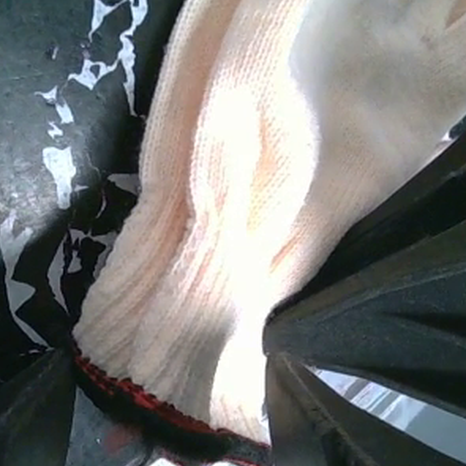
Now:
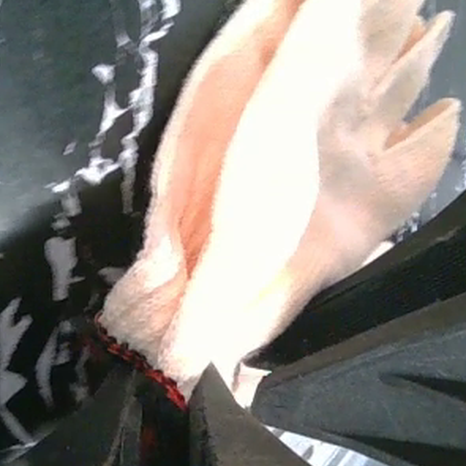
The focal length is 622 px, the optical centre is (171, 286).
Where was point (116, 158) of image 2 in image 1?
[112, 59]
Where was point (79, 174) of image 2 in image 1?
[70, 79]
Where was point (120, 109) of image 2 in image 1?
[111, 5]
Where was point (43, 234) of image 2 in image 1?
[37, 144]
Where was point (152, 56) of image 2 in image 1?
out of view
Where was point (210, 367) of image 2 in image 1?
moved
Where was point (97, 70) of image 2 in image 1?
out of view
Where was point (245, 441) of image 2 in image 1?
on the gripper
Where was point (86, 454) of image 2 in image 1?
on the gripper
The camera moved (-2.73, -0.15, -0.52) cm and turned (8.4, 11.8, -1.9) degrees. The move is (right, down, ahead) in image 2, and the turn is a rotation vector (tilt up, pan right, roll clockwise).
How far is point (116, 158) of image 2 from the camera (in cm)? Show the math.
Same point in image 1: (112, 59)
Lens distortion: small
Corrected for the turn = (112, 59) rotated by (-8.4, -11.8, 1.9) degrees = (-10, 147)
Disparity in x = -10 − 116 = -126 px
Pixels from centre = -10 − 171 = -181 px
Depth = (focal length × move right − pixels from centre × move ahead) / disparity = (622 × (-2.73) − (-181) × (-0.52)) / (-126) = (-1698.06 − 94.12) / (-126) = -1792.18 / (-126) = 14.2 cm
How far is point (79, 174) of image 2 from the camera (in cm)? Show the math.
Same point in image 1: (70, 79)
Lens distortion: small
Corrected for the turn = (70, 79) rotated by (-8.4, -11.8, 1.9) degrees = (-56, 163)
Disparity in x = -56 − 79 = -135 px
Pixels from centre = -56 − 171 = -227 px
Depth = (focal length × move right − pixels from centre × move ahead) / disparity = (622 × (-2.73) − (-227) × (-0.52)) / (-135) = (-1698.06 − 118.04) / (-135) = -1816.1 / (-135) = 13.5 cm
